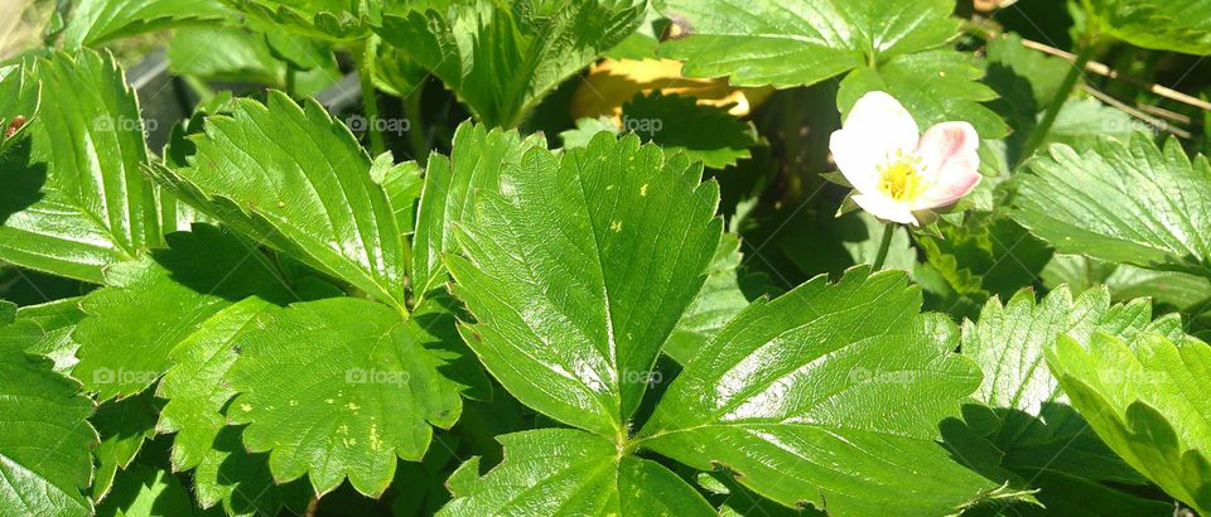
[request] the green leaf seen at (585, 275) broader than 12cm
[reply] no
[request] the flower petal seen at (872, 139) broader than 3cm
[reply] no
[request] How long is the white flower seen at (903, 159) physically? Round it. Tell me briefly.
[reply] The longest visible dimension of the white flower seen at (903, 159) is 3cm.
